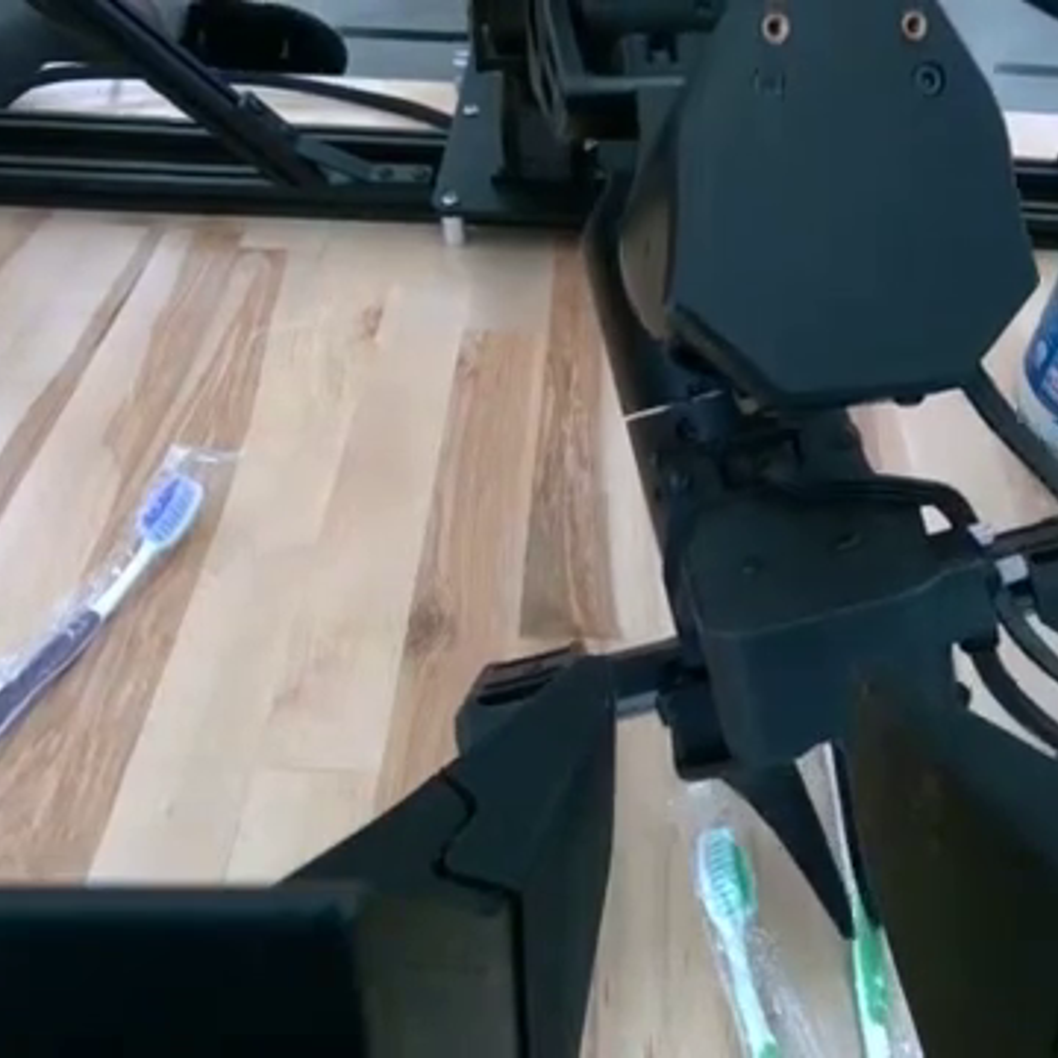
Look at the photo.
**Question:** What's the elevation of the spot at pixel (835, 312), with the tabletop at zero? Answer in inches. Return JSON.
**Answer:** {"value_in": 8.7}

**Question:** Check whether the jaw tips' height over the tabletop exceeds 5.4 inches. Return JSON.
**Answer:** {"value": true}

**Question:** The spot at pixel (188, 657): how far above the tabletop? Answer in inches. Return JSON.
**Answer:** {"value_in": 0.0}

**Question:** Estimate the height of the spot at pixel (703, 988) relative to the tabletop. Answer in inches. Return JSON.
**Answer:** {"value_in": 0.0}

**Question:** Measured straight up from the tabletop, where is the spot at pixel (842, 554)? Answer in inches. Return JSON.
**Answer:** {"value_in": 6.5}

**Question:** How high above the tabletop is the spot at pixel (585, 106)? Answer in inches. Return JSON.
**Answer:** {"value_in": 8.6}

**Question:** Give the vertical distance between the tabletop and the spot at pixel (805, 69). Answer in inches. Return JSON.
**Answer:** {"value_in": 9.7}

